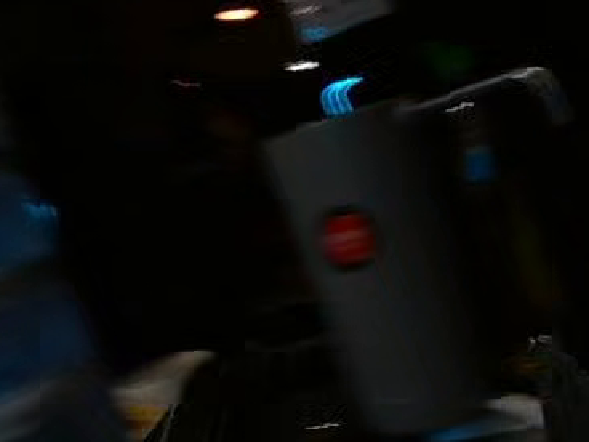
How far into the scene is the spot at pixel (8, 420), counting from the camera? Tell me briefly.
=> About 20.2in from the camera.
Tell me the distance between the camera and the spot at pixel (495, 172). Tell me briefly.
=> Approximately 18.9in.
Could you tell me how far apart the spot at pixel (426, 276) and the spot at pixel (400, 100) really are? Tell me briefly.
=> That's roughly 4.8in.
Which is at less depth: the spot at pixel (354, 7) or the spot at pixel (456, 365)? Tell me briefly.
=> It's the spot at pixel (456, 365).
